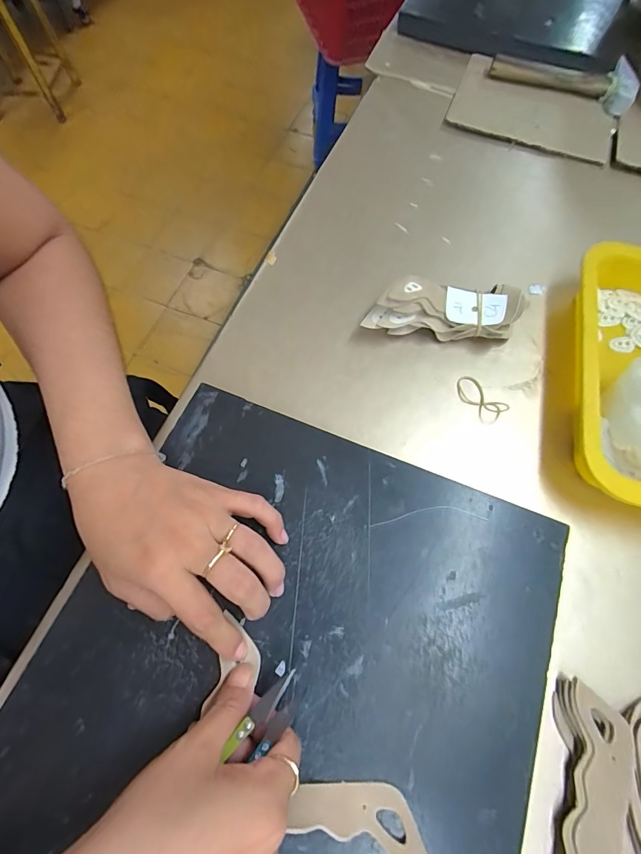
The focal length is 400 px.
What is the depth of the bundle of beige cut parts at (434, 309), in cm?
36.9
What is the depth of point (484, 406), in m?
0.345
